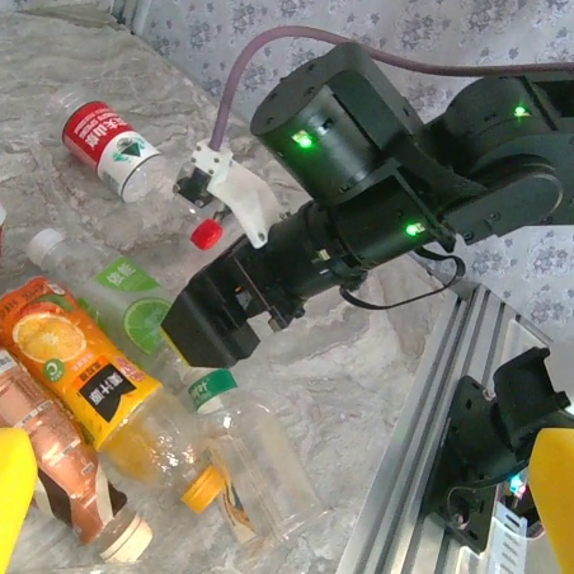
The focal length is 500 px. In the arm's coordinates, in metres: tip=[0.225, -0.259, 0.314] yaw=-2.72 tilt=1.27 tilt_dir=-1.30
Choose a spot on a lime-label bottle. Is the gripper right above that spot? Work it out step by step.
Lime-label bottle: at (123, 299)
Going straight down, the gripper lands: below the picture
Gap right in the picture ≈ -0.025 m
Gap up in the picture ≈ 0.221 m
Picture right, in the arm's axes = (cos(yaw), sin(yaw)) = (cos(-2.72), sin(-2.72)) = (-0.912, -0.409)
Picture up, in the arm's axes = (-sin(yaw), cos(yaw)) = (0.409, -0.912)
Move = gap right × picture right + gap up × picture up = -0.025 × (-0.912, -0.409) + 0.221 × (0.409, -0.912) = (0.113, -0.191) m
New position = tip + move = (0.225, -0.259) + (0.113, -0.191) = (0.338, -0.450) m
Distance to move = √(0.113² + (-0.191)²) = 0.222 m
Lined up (within 0.02 m)? 0.222 ≥ 0.02, so no
